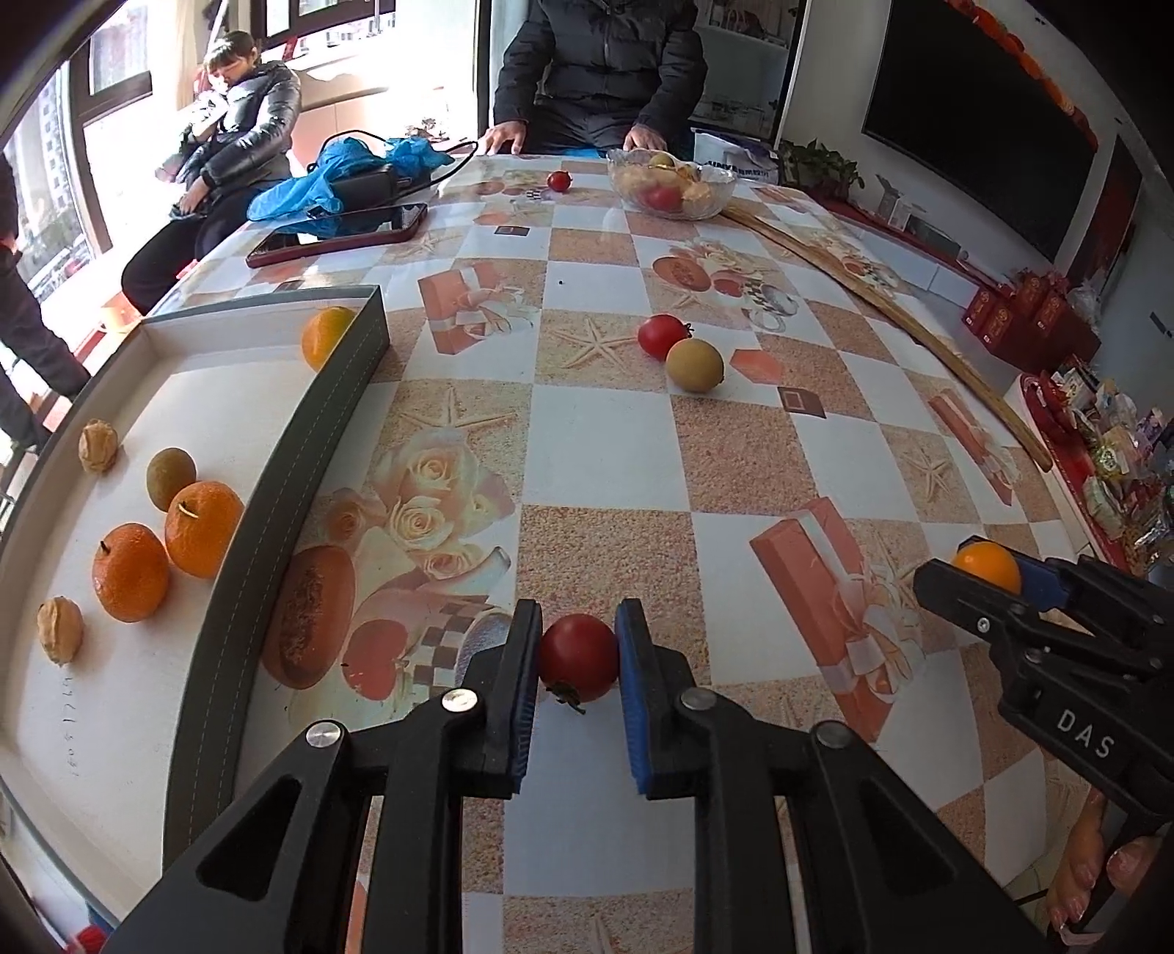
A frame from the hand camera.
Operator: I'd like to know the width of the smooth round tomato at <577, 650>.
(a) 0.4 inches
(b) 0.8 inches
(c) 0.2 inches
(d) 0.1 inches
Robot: (b)
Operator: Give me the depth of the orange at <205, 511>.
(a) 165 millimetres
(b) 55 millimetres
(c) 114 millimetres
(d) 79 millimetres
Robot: (c)
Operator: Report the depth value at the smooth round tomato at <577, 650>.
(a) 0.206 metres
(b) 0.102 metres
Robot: (b)
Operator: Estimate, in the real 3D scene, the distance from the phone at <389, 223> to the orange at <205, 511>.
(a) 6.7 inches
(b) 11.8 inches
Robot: (b)
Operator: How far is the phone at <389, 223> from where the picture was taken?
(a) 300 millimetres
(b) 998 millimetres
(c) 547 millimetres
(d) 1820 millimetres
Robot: (a)
